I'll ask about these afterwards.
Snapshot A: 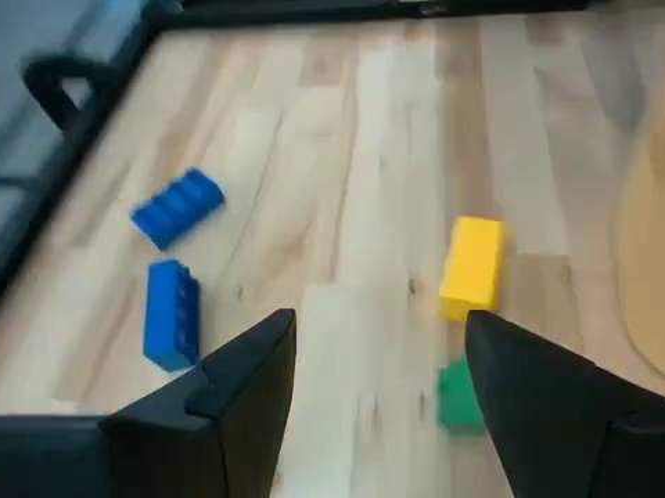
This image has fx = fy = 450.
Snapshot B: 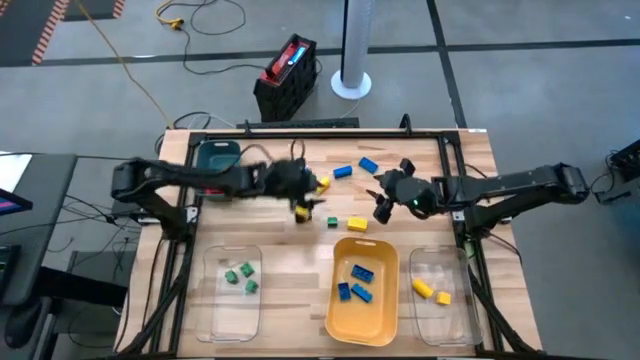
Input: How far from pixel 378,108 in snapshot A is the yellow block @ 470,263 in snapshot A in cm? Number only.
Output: 19.4
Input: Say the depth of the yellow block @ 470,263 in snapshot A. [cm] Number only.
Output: 26.3
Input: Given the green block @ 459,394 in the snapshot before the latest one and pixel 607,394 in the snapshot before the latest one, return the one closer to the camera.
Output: pixel 607,394 in the snapshot before the latest one
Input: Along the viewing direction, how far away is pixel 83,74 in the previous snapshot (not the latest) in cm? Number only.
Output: 45.4
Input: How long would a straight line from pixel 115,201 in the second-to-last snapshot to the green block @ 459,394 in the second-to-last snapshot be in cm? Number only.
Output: 31.5
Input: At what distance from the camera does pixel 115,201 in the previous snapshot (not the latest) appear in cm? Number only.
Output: 38.2
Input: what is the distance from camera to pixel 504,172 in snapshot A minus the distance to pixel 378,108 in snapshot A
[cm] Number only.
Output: -6.1
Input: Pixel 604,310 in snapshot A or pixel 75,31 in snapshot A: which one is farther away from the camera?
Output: pixel 75,31 in snapshot A
